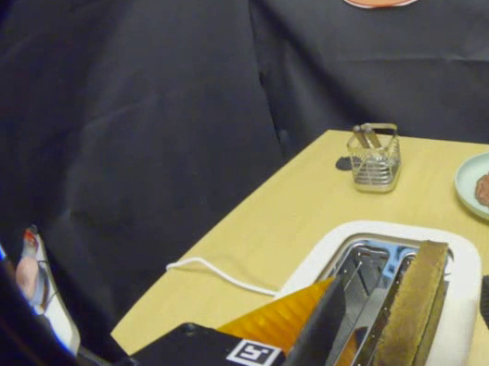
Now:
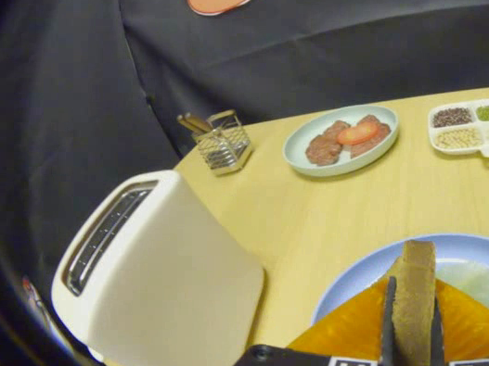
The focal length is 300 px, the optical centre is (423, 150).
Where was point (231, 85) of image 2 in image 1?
[366, 87]
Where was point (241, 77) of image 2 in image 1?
[379, 83]
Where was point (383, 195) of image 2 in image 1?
out of view
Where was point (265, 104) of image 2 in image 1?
[401, 117]
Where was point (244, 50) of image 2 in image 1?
[391, 56]
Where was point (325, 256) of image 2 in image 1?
out of view
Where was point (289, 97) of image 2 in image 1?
[427, 117]
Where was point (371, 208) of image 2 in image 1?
out of view
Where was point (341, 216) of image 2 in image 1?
out of view
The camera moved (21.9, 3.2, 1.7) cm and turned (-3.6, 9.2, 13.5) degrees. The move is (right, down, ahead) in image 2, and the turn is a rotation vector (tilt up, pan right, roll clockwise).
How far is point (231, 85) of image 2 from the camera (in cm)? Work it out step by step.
Same point in image 1: (366, 87)
Lens distortion: too large to triangulate
Depth: about 68.4 cm
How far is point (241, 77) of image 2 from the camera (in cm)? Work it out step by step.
Same point in image 1: (379, 83)
Lens distortion: too large to triangulate
Depth: about 67.7 cm
